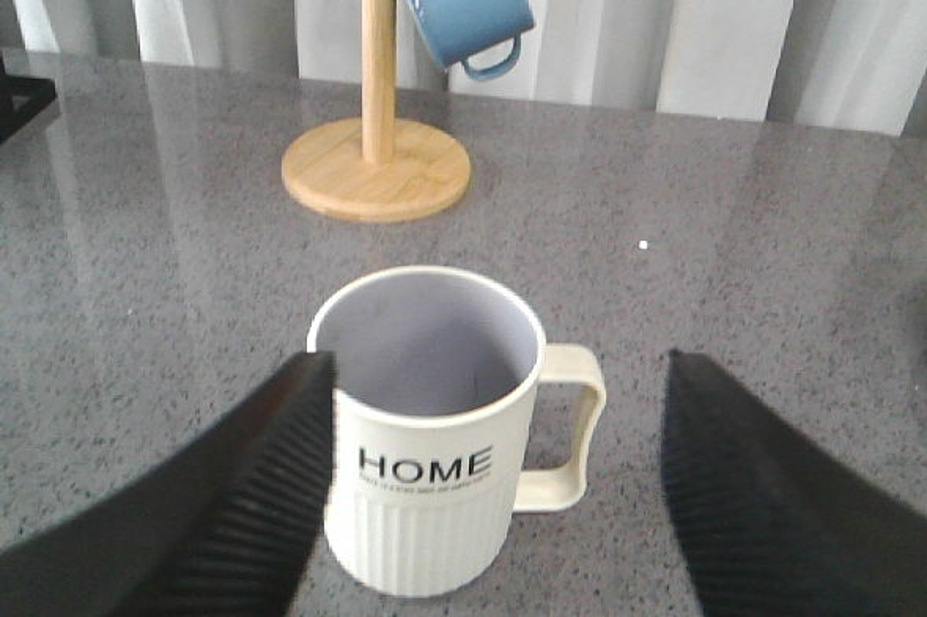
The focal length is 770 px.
What lateral offset do the fingertips have to make up to be aligned with the cup seen at 446,358?
Options: right: 2.5 cm | left: 2.5 cm
-> left: 2.5 cm
What is the depth value of the cup seen at 446,358?
Options: 32.5 cm | 22.8 cm | 46.3 cm | 16.0 cm
-> 32.5 cm
